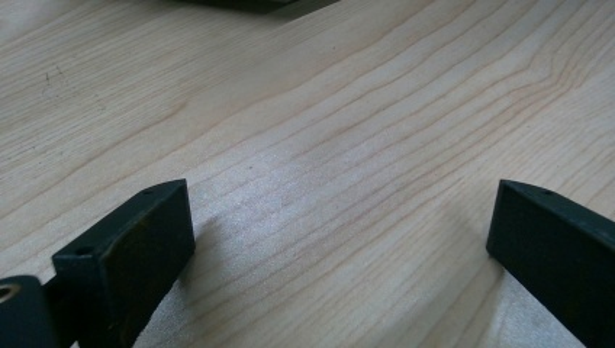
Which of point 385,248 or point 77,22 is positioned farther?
point 77,22

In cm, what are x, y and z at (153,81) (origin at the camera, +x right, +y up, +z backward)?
(-6.7, 4.0, -13.5)

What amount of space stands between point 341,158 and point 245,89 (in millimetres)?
51

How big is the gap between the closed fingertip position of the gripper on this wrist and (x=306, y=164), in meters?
0.016

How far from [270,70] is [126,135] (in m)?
0.064

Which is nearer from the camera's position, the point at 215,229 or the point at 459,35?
the point at 215,229

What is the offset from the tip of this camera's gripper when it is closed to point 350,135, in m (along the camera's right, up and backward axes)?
(0.007, 0.023, -0.011)

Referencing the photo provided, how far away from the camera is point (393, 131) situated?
4.93 inches

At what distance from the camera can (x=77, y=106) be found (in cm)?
12.9

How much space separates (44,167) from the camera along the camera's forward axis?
0.383ft

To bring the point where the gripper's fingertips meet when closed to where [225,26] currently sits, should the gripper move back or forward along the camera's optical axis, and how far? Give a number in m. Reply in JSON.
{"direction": "forward", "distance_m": 0.037}

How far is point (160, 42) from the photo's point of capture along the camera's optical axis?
0.477 feet

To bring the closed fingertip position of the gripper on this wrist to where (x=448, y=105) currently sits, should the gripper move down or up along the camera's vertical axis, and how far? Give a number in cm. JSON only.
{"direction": "up", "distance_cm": 3.6}

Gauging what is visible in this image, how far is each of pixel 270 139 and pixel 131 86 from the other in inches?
2.62

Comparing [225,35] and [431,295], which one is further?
[225,35]

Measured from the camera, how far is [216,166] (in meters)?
0.119

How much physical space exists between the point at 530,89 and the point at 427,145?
0.186 ft

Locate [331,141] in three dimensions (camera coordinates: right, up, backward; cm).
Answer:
(0.9, 1.3, -12.3)

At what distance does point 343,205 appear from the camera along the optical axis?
11.2 cm

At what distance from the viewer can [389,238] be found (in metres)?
0.107

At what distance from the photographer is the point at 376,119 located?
0.418 ft

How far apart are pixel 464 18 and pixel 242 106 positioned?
0.116 m

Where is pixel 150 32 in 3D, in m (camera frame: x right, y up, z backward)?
(-0.075, 0.067, -0.148)

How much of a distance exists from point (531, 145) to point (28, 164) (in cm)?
19.3

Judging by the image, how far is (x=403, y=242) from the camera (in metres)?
0.106
